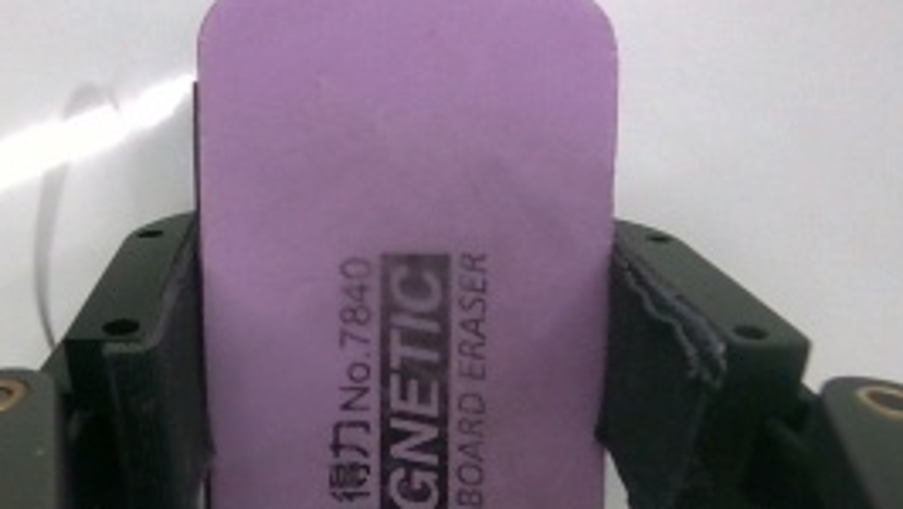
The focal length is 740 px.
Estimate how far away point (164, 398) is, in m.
0.08
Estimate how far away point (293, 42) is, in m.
0.09
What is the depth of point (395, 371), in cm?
9.8
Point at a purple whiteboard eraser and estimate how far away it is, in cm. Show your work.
Pixel: (405, 96)
Endpoints: (208, 364), (602, 364)
Span in pixels = 602 - 208 = 394 px
Actual span ≈ 5.3 cm
Depth = focal length · actual span / span in pixels = 740 · 5.3 / 394 = 10.0 cm
